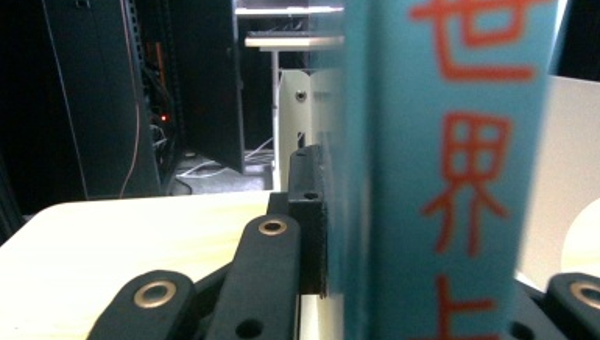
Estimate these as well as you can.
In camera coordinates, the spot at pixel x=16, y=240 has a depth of 0.35 m.
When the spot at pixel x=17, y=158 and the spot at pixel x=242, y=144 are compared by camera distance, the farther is the spot at pixel x=242, y=144.
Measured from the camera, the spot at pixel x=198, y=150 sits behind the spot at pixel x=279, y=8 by 0.36 m.
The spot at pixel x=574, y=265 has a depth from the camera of 0.31 m.
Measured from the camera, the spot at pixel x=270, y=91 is 1.84 m away.
